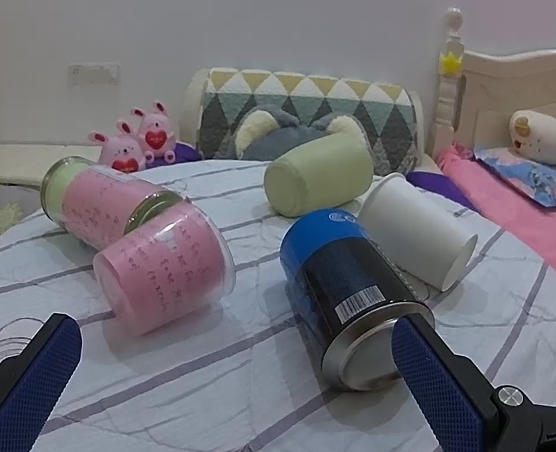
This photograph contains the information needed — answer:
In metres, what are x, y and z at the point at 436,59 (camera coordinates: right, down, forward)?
(0.570, -0.569, 1.146)

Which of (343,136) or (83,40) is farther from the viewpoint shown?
(83,40)

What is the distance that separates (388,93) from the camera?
111.8cm

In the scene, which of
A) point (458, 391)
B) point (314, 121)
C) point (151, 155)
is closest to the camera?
point (458, 391)

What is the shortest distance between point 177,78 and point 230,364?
1.265 metres

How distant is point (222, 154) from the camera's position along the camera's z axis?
42.28 inches

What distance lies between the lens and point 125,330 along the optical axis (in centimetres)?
21.4

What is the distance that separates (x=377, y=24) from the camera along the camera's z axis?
1116mm

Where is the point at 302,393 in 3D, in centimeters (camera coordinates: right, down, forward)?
(1.5, 9.0, 19.0)

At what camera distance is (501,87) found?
1.121 metres

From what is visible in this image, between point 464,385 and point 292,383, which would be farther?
point 292,383

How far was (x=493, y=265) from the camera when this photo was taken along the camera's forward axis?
0.320 meters

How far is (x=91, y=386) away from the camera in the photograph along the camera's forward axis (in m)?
0.170

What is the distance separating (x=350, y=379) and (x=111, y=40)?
56.71 inches

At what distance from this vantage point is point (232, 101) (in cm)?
109.1

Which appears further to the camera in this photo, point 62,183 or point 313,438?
point 62,183

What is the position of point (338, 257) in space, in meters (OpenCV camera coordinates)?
(0.034, 0.018, 0.212)

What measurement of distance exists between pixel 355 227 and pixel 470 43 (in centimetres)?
125.5

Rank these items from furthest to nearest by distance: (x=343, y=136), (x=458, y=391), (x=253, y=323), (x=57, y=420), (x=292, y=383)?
1. (x=343, y=136)
2. (x=253, y=323)
3. (x=292, y=383)
4. (x=57, y=420)
5. (x=458, y=391)

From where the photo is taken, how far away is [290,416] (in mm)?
175

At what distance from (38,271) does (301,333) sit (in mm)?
203

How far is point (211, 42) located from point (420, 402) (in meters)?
1.322

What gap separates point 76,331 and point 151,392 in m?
0.093
